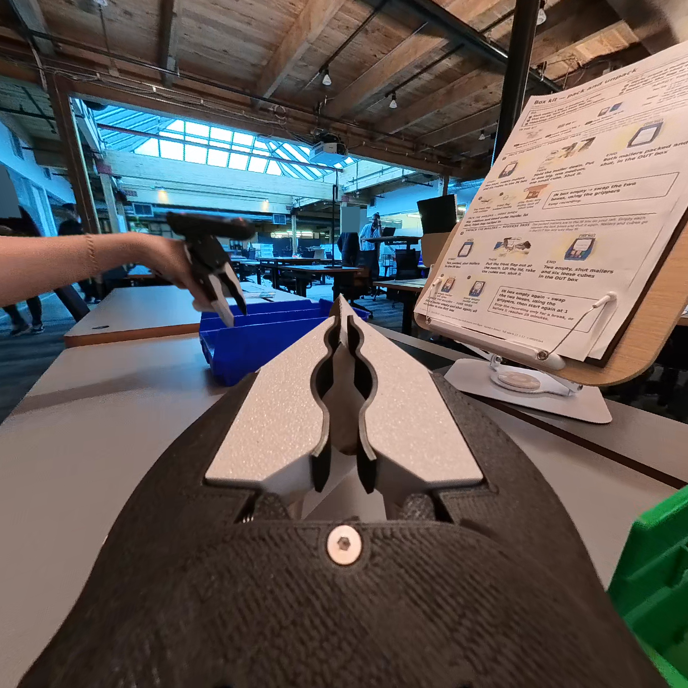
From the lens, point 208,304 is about 48.8 centimeters away.
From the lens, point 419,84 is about 443.5 centimeters away.
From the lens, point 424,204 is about 194.4 centimeters away.
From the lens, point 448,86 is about 446.8 centimeters away.
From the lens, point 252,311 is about 65.7 centimeters away.
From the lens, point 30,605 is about 17.9 centimeters away.
